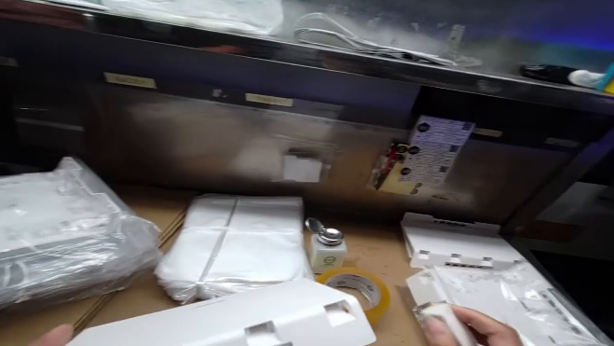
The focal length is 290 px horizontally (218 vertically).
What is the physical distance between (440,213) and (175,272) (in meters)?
0.563

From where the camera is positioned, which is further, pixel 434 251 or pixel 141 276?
pixel 434 251

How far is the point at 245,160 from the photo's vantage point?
2.463ft

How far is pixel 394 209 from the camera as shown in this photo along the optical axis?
655mm

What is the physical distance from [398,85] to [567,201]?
0.621 metres

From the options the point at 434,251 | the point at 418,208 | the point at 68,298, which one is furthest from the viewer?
the point at 418,208

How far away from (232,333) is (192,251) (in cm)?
28.2

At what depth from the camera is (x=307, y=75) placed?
57.1 centimetres

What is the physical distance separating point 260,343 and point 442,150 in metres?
0.503

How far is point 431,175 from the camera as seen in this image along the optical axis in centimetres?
56.6

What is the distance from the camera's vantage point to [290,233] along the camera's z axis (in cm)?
51.2

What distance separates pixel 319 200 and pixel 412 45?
1.254 feet

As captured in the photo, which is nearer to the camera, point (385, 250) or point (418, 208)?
point (385, 250)

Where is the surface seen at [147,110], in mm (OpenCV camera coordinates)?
(-348, -173, 720)

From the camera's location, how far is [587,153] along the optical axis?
55.0cm

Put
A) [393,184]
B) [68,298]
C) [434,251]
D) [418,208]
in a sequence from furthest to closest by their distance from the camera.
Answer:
1. [418,208]
2. [393,184]
3. [434,251]
4. [68,298]

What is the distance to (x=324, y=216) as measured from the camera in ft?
2.024

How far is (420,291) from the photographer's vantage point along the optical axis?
39.9 cm

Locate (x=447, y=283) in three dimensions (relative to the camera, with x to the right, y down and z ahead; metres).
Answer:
(0.209, 0.214, 0.386)

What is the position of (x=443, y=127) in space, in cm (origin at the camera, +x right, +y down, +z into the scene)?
(23.4, -9.9, 52.2)

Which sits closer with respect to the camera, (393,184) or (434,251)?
(434,251)

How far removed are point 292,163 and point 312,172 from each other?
0.144ft

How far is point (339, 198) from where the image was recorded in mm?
657
